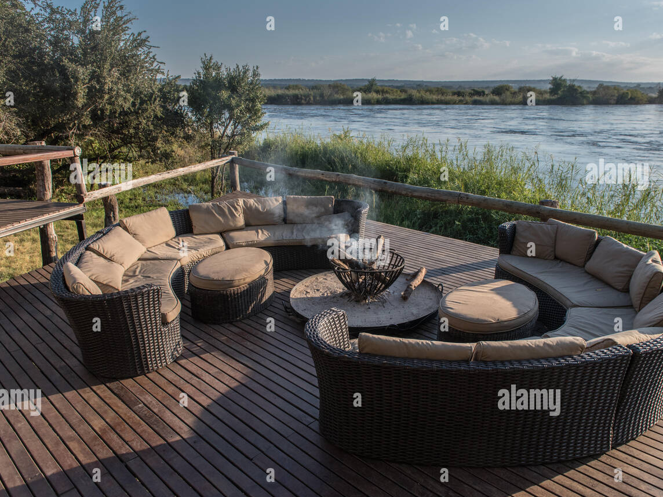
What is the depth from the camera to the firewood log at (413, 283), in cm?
485.0
